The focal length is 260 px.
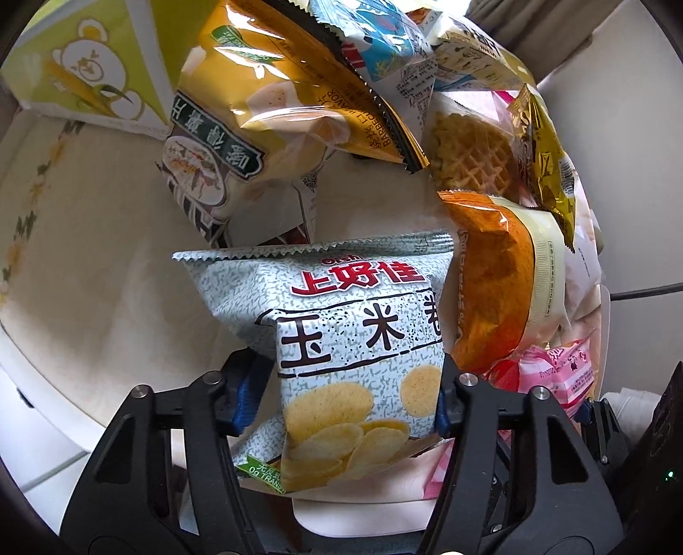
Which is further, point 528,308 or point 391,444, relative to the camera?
point 528,308

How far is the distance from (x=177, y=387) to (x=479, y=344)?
0.515ft

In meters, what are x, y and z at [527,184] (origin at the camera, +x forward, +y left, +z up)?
(0.155, -0.139, 0.057)

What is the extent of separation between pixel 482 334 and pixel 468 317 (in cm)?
1.6

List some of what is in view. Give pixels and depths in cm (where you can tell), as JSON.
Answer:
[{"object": "waffle pack", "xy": [470, 158], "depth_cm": 14.8}, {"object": "pale grey-green corn chip bag", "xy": [354, 325], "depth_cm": 7.0}, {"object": "yellow-green cardboard box", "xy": [86, 73]}]

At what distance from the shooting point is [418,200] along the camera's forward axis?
158mm

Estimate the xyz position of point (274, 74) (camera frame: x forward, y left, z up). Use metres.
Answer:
(0.060, 0.019, 0.054)

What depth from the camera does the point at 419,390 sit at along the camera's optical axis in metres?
0.070

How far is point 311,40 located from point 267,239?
0.078 metres

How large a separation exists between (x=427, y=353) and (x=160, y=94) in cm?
16.5

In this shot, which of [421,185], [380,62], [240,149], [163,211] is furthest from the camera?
[421,185]

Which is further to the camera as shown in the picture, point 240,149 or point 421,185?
point 421,185

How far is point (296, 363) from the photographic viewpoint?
0.064m

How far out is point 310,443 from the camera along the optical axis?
0.202 ft

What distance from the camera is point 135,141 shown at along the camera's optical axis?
123 millimetres

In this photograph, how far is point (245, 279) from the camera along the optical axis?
0.076 metres

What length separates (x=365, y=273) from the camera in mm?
81

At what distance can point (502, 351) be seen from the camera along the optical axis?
112mm
